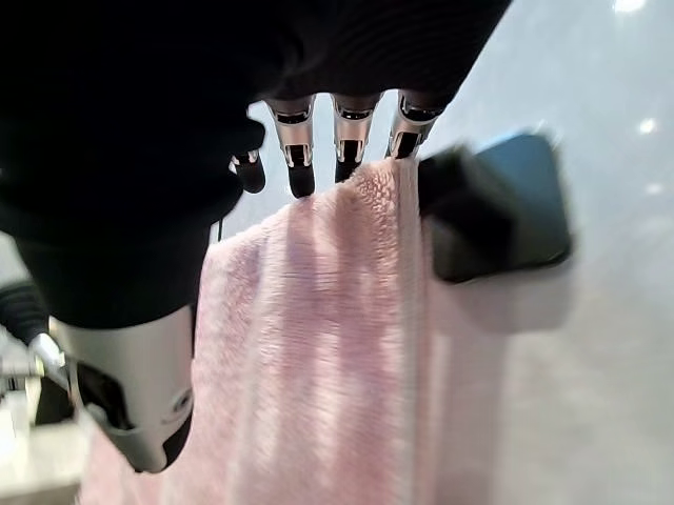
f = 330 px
From the viewpoint of this photo, the spot at pixel 578,402 is 14.6 cm away.
Looking through the camera, the spot at pixel 357,74 is about 8.1 cm away.
The difference in camera distance, the spot at pixel 349,209 minus the spot at pixel 157,322, is 11.2 cm.
Comparing how far the spot at pixel 663,167 and the spot at pixel 143,406 are from the camera, the farther is the spot at pixel 663,167.
The spot at pixel 390,216 is at a depth of 16.6 cm.
From the spot at pixel 663,167 to the spot at pixel 357,74 it is 16.4 cm.
Straight-line distance, the spot at pixel 349,209 to the spot at pixel 578,402: 13.8 cm.
